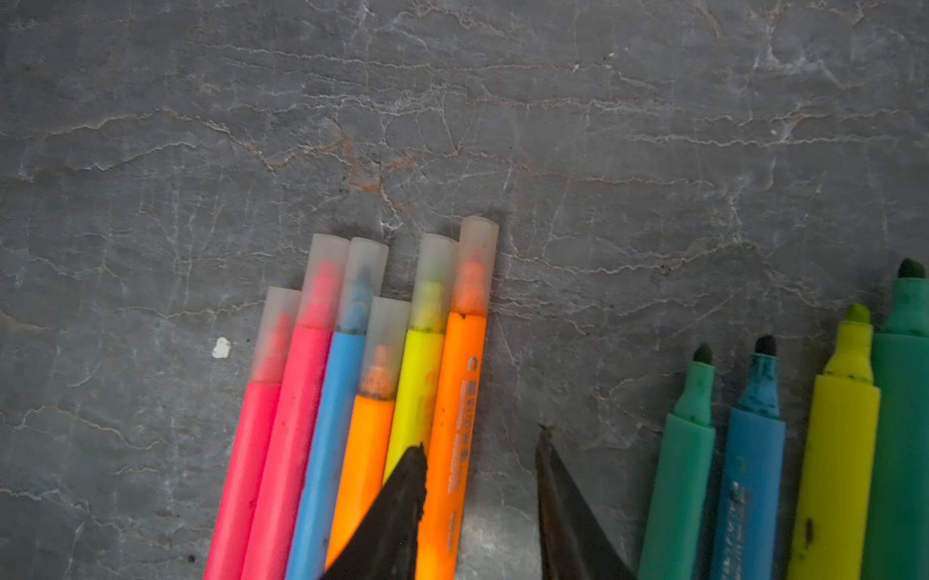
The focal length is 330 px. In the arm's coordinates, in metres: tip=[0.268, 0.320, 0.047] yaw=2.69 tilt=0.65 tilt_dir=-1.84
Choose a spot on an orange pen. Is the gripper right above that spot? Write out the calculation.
Orange pen: at (462, 351)
Where the gripper would land: (484, 431)
Gap right in the picture ≈ -0.005 m
Gap up in the picture ≈ 0.030 m
Picture right, in the arm's axes = (cos(yaw), sin(yaw)) = (cos(2.69), sin(2.69)) = (-0.900, 0.436)
Picture up, in the arm's axes = (-sin(yaw), cos(yaw)) = (-0.436, -0.900)
Move = gap right × picture right + gap up × picture up = -0.005 × (-0.900, 0.436) + 0.030 × (-0.436, -0.900) = (-0.009, -0.029) m
Target = tip + move = (0.268, 0.320) + (-0.009, -0.029) = (0.259, 0.291) m
Distance to move = √((-0.009)² + (-0.029)²) = 0.030 m
Lined up (within 0.02 m)? 0.030 ≥ 0.02, so no
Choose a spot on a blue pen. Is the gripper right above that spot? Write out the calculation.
Blue pen: at (746, 518)
Where the gripper would land: (484, 431)
Gap right in the picture ≈ 0.087 m
Gap up in the picture ≈ -0.022 m
Picture right, in the arm's axes = (cos(yaw), sin(yaw)) = (cos(2.69), sin(2.69)) = (-0.900, 0.436)
Picture up, in the arm's axes = (-sin(yaw), cos(yaw)) = (-0.436, -0.900)
Move = gap right × picture right + gap up × picture up = 0.087 × (-0.900, 0.436) + (-0.022) × (-0.436, -0.900) = (-0.069, 0.058) m
Target = tip + move = (0.268, 0.320) + (-0.069, 0.058) = (0.199, 0.378) m
Distance to move = √((-0.069)² + 0.058²) = 0.090 m
Lined up (within 0.02 m)? 0.090 ≥ 0.02, so no
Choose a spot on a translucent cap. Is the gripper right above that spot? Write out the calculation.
Translucent cap: at (278, 315)
Where the gripper would land: (484, 431)
Gap right in the picture ≈ -0.080 m
Gap up in the picture ≈ 0.043 m
Picture right, in the arm's axes = (cos(yaw), sin(yaw)) = (cos(2.69), sin(2.69)) = (-0.900, 0.436)
Picture up, in the arm's axes = (-sin(yaw), cos(yaw)) = (-0.436, -0.900)
Move = gap right × picture right + gap up × picture up = -0.080 × (-0.900, 0.436) + 0.043 × (-0.436, -0.900) = (0.053, -0.074) m
Target = tip + move = (0.268, 0.320) + (0.053, -0.074) = (0.321, 0.246) m
Distance to move = √(0.053² + (-0.074)²) = 0.091 m
Lined up (within 0.02 m)? 0.091 ≥ 0.02, so no
